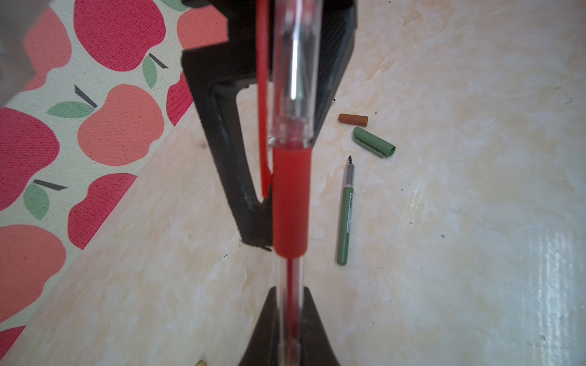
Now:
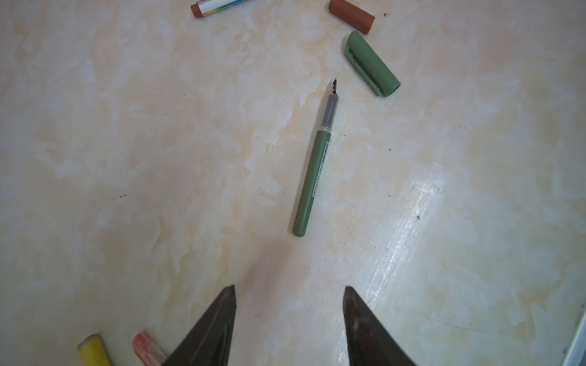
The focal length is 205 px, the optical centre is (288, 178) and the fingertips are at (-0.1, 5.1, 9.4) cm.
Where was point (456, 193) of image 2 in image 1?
[472, 210]
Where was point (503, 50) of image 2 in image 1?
[471, 105]
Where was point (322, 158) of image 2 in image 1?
[349, 204]
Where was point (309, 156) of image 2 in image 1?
[341, 206]
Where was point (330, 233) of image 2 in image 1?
[368, 260]
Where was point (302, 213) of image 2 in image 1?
[341, 246]
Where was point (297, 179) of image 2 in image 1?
[336, 224]
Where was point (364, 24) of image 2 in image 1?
[363, 121]
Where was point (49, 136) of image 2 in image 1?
[190, 227]
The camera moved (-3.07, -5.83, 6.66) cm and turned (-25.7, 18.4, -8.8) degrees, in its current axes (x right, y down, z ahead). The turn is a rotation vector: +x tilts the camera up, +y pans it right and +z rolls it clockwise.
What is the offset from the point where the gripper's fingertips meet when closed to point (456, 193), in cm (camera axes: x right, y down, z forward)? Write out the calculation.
Match in image 1: (472, 210)
Lens distortion: small
Corrected for the turn = (472, 210) rotated by (25.7, -18.4, 8.8) degrees = (379, 137)
Parallax in x = 379 − 456 = -77 px
Pixels from centre = 379 − 288 = 91 px
Depth = (focal length × move right − pixels from centre × move ahead) ÷ parallax = (205 × (-3.07) − 91 × 6.66) ÷ (-77) = (-629.35 − 606.06) ÷ (-77) = -1235.41 ÷ (-77) = 16.0 cm
Right of the camera = (x − centre x) × depth ÷ focal length = (456 − 288) × 16.0 ÷ 205 = 13.1 cm
Down from the camera = (y − centre y) × depth ÷ focal length = (193 − 178) × 16.0 ÷ 205 = 1.2 cm
Offset = (right, down, depth) − fingertips = (13.1, 1.2, 16.0) − (-0.1, 5.1, 9.4) = (13.2, -3.9, 6.6) cm
If I closed now, would that point be between the fingertips? no
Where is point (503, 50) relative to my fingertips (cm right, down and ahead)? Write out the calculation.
Match in image 1: (471, 105)
Lens distortion: small
Corrected for the turn = (471, 105) rotated by (25.7, -18.4, 8.8) degrees = (419, 36)
Parallax in x = 419 − 503 = -84 px
Pixels from centre = 419 − 288 = 131 px
Depth = (focal length × move right − pixels from centre × move ahead) ÷ parallax = (205 × (-3.07) − 131 × 6.66) ÷ (-84) = (-629.35 − 872.46) ÷ (-84) = -1501.81 ÷ (-84) = 17.9 cm
Right of the camera ≈ 18.8 cm
Down from the camera ≈ -10.4 cm
Offset = (right, down, depth) − fingertips = (18.8, -10.4, 17.9) − (-0.1, 5.1, 9.4) = (18.9, -15.5, 8.5) cm
If I closed now, would that point be between the fingertips? no
